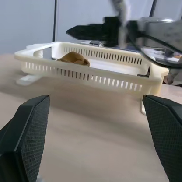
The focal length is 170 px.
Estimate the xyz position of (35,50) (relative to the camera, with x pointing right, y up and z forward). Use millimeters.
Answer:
(-165, 121, 505)

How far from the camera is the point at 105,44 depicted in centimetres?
37.3

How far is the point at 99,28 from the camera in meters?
0.357

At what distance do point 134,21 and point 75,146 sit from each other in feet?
0.837

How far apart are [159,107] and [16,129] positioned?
2.58 inches

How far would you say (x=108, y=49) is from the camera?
1.950 feet

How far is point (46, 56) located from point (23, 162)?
1.793 feet

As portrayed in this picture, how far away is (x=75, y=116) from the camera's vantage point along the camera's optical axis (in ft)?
1.209

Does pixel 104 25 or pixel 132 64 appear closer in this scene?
pixel 104 25

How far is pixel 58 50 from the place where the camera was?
0.624 m

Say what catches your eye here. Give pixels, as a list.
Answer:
- basket (116,71)

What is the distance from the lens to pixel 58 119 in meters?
0.349

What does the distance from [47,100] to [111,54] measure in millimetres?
522

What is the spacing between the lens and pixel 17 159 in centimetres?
5.7

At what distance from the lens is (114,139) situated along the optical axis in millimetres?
309

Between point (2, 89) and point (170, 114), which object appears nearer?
point (170, 114)

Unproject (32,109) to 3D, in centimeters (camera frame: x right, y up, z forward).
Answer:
(-2.6, -0.8, 7.5)

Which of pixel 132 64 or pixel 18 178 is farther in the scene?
pixel 132 64
